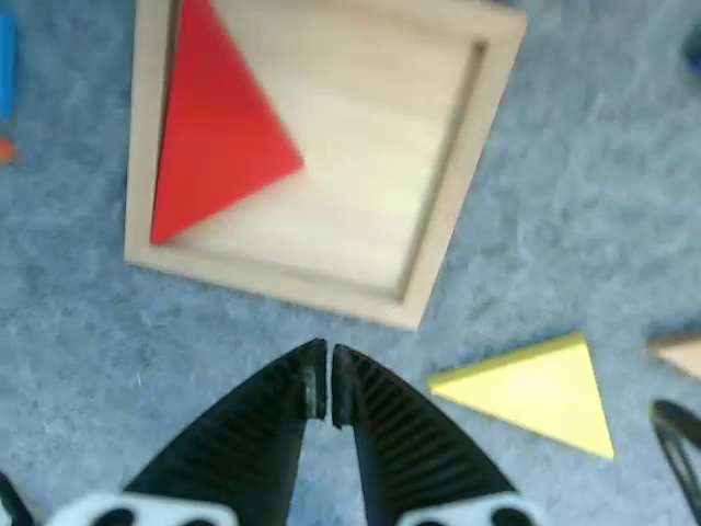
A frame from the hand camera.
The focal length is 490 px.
### Is the surface at (617, 141) more distant from the camera than 10 cm? Return JSON.
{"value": true}

### Which object lies further away from the lens, the surface at (99, 477) or the surface at (314, 263)? Return JSON.
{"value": "surface at (99, 477)"}

### Verify: the surface at (393, 384) has smaller depth from the camera than the surface at (210, 263). Return JSON.
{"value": true}

### Between the surface at (428, 207) and the surface at (210, 263), what's the distance? (in centimetres) Return JSON.
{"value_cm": 8.9}

